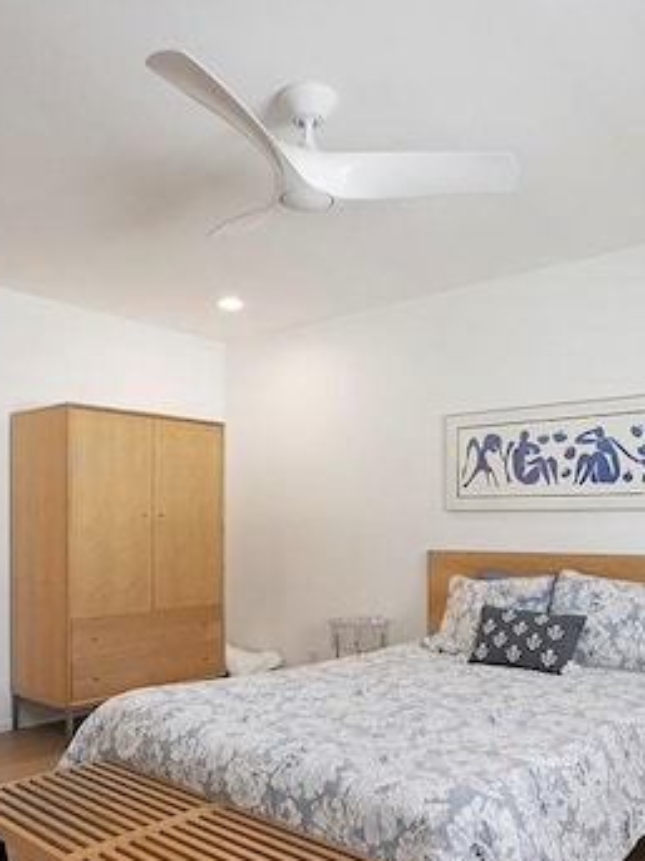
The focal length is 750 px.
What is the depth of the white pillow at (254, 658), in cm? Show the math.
Opposite edges: (225, 659), (283, 662)
True size ≈ 38.0 cm
Size in the image = √((283 − 225)² + (662 − 659)²) = 58 px
Distance from the camera = focal length × true size ÷ size in the image = 750 × 38.0 ÷ 58 = 491.4 cm
